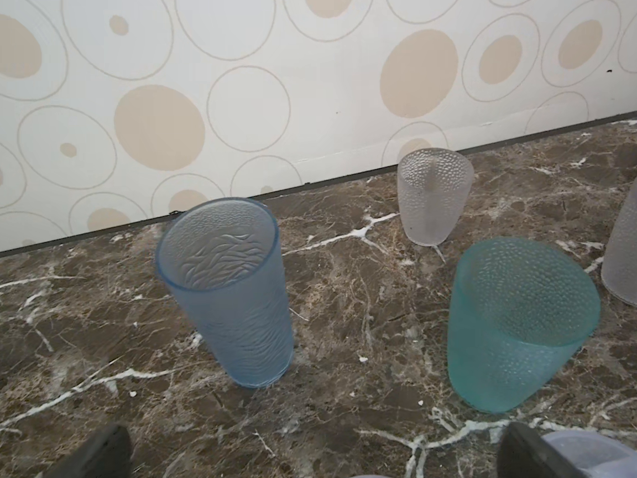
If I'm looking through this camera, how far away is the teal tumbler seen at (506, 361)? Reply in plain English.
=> Estimated at 22.2cm.
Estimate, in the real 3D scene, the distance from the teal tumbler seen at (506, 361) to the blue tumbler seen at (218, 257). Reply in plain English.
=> About 20.9cm.
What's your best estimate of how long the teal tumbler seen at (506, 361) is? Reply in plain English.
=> It's 11.4cm long.
